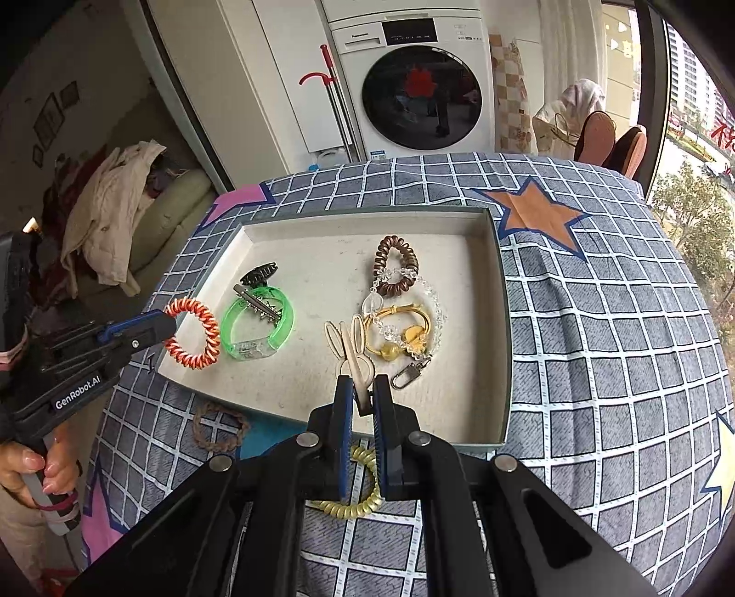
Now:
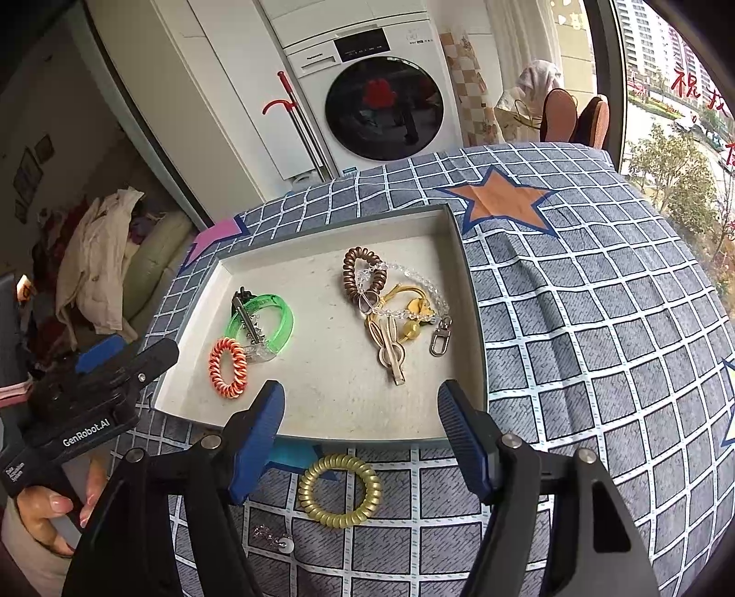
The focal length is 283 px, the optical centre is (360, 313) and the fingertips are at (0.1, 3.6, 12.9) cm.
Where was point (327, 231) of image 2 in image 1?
[360, 214]
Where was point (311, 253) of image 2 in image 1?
[341, 233]
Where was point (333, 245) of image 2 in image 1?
[365, 229]
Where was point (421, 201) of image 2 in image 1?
[458, 200]
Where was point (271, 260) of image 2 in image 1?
[297, 233]
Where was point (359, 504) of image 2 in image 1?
[366, 497]
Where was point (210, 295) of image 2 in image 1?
[228, 259]
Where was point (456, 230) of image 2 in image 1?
[494, 236]
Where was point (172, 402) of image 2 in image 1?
[176, 368]
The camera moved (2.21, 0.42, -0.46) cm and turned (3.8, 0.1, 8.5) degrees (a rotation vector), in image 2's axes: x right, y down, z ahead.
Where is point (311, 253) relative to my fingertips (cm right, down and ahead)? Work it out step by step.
In image 1: (341, 233)
Lens distortion: small
With the camera's turn undone = (341, 233) rotated by (-3.8, -0.1, -8.5) degrees = (331, 256)
Shift in x = 331 - 311 = 20 px
Pixels from centre = 331 - 360 = -29 px
Depth = (focal length * move right - pixels from centre * move ahead) / shift = (283 * 2.21 - (-29) * (-0.46)) / 20 = (625.43 - 13.34) / 20 = 612.09 / 20 = 30.6 cm
Right of the camera ~ -5.4 cm
Down from the camera ~ -6.7 cm
From the fingertips = (right, down, depth) - fingertips = (-5.4, -6.7, 30.6) - (0.1, 3.6, 12.9) = (-5.5, -10.3, 17.7) cm
Between the fingers? no
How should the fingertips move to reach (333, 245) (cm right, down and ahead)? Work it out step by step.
In image 1: (365, 229)
Lens distortion: small
With the camera's turn undone = (365, 229) rotated by (-3.8, -0.1, -8.5) degrees = (354, 249)
Shift in x = 354 - 333 = 21 px
Pixels from centre = 354 - 360 = -6 px
Depth = (focal length * move right - pixels from centre * move ahead) / shift = (283 * 2.21 - (-6) * (-0.46)) / 21 = (625.43 - 2.76) / 21 = 622.67 / 21 = 29.7 cm
Right of the camera = (x - centre x) * depth / focal length = (333 - 360) * 29.7 / 283 = -2.8 cm
Down from the camera = (y - centre y) * depth / focal length = (245 - 313) * 29.7 / 283 = -7.1 cm
From the fingertips = (right, down, depth) - fingertips = (-2.8, -7.1, 29.7) - (0.1, 3.6, 12.9) = (-2.9, -10.7, 16.8) cm
Between the fingers? no
